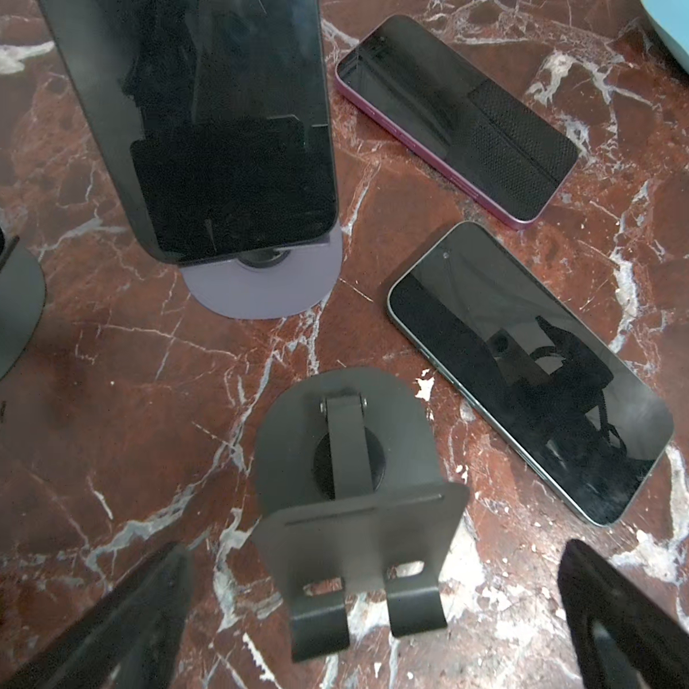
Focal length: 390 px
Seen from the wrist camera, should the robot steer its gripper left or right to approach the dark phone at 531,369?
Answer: right
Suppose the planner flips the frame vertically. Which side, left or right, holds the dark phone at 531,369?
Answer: right
